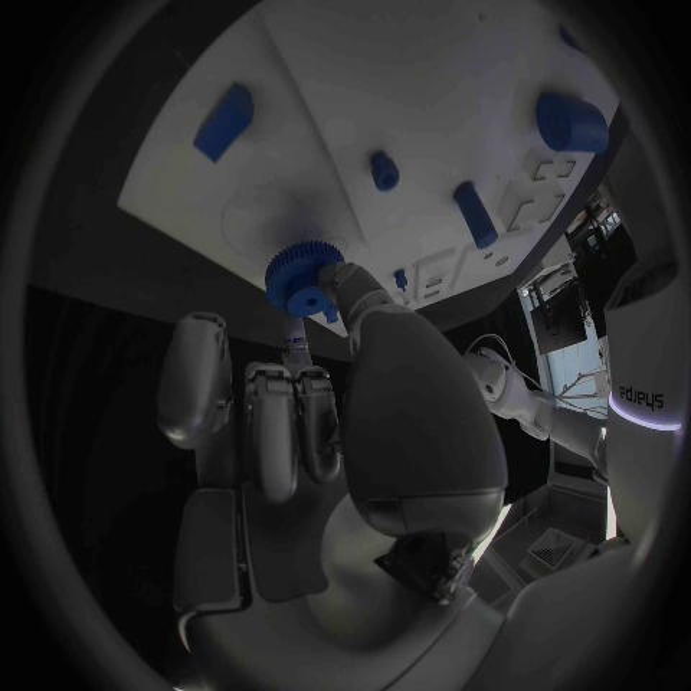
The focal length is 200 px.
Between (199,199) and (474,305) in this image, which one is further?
(474,305)

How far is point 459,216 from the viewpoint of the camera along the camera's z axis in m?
0.13

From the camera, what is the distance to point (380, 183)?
3.27 inches

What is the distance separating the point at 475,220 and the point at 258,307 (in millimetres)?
231

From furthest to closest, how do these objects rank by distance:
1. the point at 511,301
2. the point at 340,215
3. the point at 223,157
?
the point at 511,301 > the point at 340,215 > the point at 223,157

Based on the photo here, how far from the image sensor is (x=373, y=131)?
7.0 centimetres

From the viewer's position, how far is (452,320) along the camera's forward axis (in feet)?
1.73

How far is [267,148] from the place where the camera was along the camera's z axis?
0.252 feet

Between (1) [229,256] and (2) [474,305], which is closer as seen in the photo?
(1) [229,256]

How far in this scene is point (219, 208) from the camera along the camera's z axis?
3.81 inches

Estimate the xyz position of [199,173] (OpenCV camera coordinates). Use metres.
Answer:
(-0.077, -0.075, 0.073)

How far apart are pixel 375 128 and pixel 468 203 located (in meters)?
0.08

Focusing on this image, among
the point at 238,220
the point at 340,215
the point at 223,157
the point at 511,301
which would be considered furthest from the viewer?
the point at 511,301

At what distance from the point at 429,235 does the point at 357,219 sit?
9.2 cm

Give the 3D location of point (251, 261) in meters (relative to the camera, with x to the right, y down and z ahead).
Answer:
(-0.076, -0.057, 0.150)

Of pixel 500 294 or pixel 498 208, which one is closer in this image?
pixel 498 208

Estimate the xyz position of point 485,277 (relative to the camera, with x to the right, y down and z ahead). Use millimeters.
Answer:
(253, -94, 273)

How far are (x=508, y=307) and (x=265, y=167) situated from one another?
5.049ft

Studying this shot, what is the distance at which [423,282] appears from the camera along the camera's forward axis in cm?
24.7

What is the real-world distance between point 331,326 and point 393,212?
0.726 ft

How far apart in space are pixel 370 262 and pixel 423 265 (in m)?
0.07

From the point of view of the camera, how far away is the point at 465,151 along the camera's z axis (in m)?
0.08

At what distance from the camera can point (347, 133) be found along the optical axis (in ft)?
0.23
